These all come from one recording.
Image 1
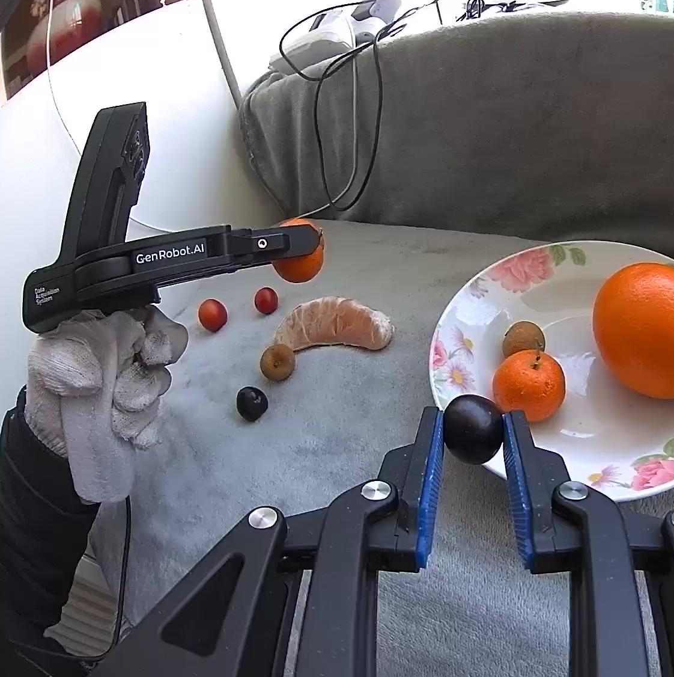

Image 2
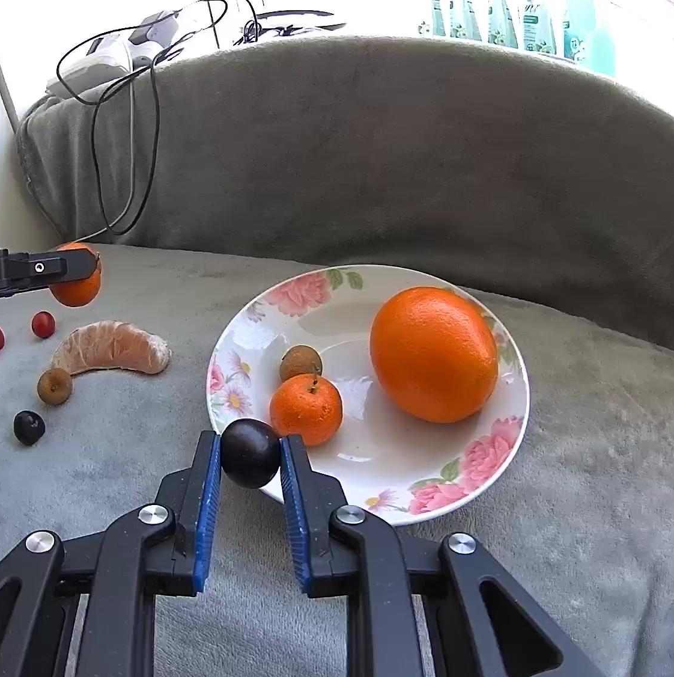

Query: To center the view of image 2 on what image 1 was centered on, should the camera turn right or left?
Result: left
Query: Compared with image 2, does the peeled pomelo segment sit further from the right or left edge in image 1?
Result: left
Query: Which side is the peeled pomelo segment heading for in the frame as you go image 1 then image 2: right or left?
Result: left
